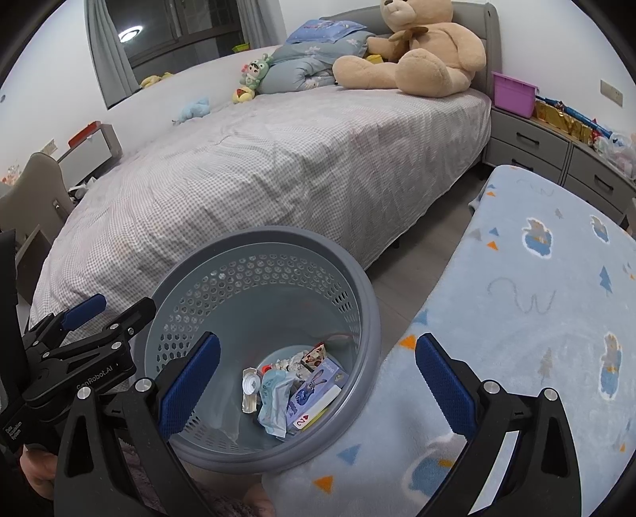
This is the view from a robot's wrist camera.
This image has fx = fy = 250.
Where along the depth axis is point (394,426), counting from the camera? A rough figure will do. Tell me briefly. Point (394,426) is at a depth of 147 millimetres.
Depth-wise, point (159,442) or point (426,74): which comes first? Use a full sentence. Weighing point (159,442) against point (426,74) for camera distance, the nearer is point (159,442).
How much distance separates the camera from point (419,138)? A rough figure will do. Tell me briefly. Point (419,138) appears at a camera distance of 562 millimetres.
